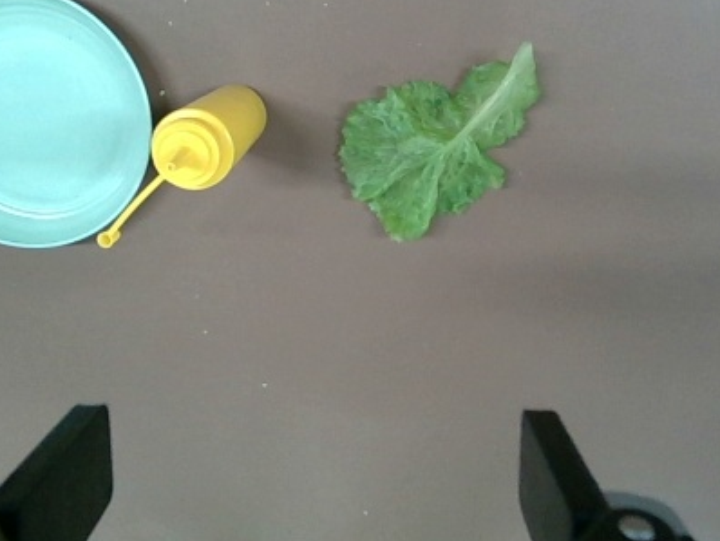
Q: Calculate the gripper-frame translation, excluding approach, that aligns the gripper with the yellow squeeze bottle.
A: 0.08 m to the left, 0.05 m up
Q: how far forward must the claw go to be level with the yellow squeeze bottle
A: 0.23 m
